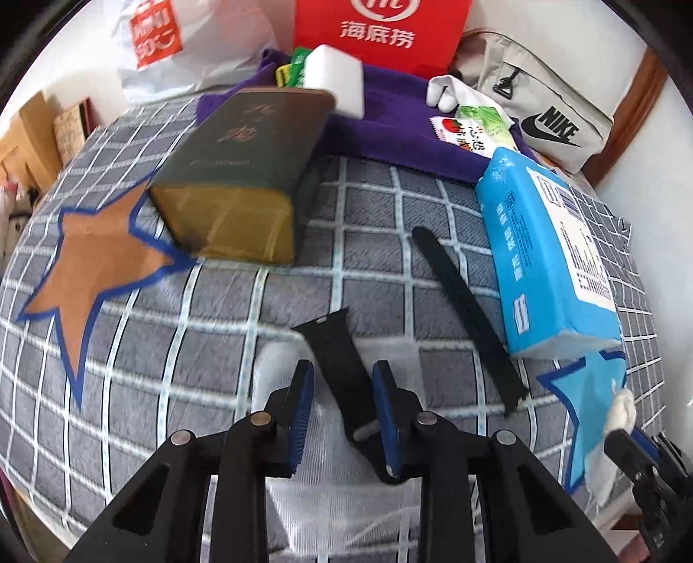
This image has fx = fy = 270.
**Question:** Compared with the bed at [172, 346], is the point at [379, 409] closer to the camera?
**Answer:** yes

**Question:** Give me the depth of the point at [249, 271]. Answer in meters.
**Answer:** 0.146 meters

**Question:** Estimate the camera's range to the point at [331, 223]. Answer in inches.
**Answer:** 6.7 inches

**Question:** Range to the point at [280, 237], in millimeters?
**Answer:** 126 millimeters

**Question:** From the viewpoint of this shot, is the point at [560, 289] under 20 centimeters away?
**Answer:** yes

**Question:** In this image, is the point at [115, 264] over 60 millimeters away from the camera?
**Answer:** yes

